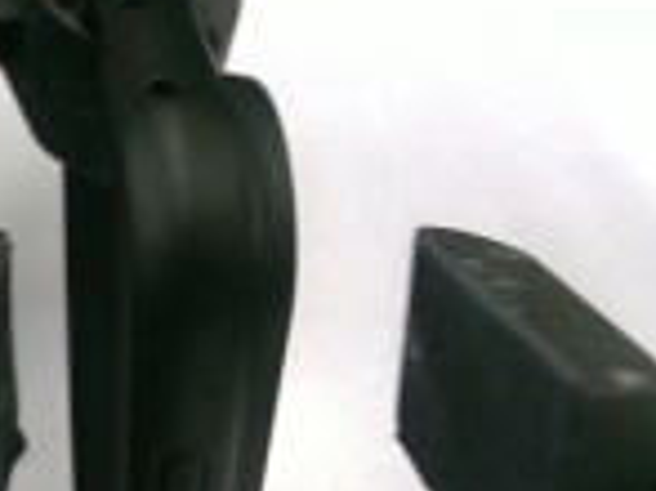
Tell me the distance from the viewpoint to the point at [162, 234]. 3.5 inches
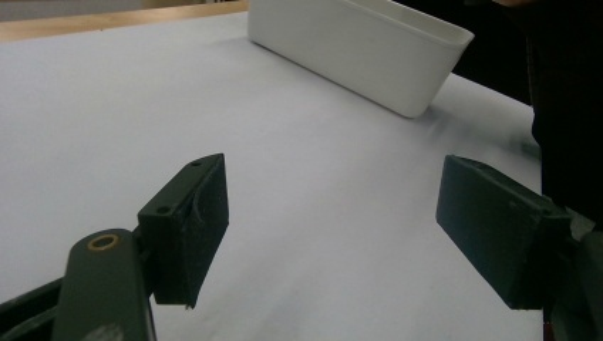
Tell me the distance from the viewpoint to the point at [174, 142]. 9.5 inches
